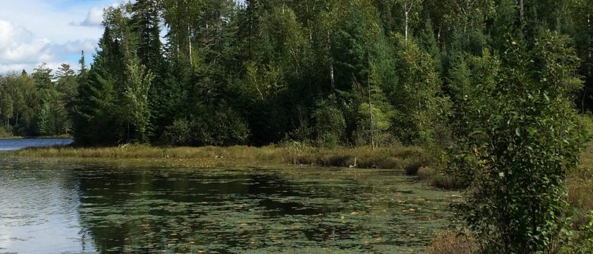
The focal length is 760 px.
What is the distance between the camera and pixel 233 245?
16.0 metres

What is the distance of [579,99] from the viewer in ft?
167

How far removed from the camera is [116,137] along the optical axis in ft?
234

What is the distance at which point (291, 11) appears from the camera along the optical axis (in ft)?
210

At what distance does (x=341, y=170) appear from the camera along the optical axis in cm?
4086

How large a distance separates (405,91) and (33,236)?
31.7 meters

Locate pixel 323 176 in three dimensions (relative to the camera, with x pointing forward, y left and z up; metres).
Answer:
(36.36, -1.33, -2.38)

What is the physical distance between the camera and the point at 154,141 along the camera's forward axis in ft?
223

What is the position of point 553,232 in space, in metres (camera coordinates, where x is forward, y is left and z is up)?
(10.06, -3.51, -1.43)

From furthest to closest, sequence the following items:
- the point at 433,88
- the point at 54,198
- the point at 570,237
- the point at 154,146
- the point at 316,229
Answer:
1. the point at 154,146
2. the point at 433,88
3. the point at 54,198
4. the point at 316,229
5. the point at 570,237

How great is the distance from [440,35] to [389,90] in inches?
511

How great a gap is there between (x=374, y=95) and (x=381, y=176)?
51.1ft

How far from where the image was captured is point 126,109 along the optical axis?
68.4 m

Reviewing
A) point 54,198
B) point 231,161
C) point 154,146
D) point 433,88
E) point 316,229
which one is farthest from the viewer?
point 154,146

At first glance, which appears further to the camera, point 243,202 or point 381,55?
point 381,55

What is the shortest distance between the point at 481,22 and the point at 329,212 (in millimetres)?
39015

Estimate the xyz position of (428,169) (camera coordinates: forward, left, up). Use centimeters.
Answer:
(3401, -600, -193)

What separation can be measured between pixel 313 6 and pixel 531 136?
52661mm

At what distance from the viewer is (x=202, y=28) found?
244 ft

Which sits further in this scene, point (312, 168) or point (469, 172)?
point (312, 168)

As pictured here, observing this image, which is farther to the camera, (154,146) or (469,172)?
(154,146)

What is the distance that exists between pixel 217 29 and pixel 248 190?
1861 inches

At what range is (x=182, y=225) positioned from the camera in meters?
19.4
